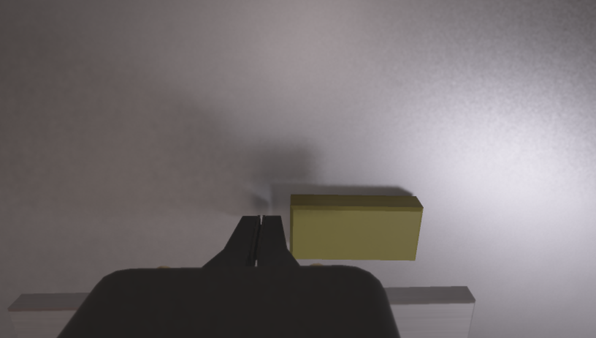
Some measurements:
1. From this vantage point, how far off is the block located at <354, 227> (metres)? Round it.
0.13 m.
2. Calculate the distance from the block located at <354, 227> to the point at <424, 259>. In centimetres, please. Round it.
4 cm.
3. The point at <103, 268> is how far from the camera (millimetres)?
151 mm.
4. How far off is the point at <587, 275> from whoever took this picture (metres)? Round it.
0.15 m.
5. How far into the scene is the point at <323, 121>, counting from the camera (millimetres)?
129 mm.
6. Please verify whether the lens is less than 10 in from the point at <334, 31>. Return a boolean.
True
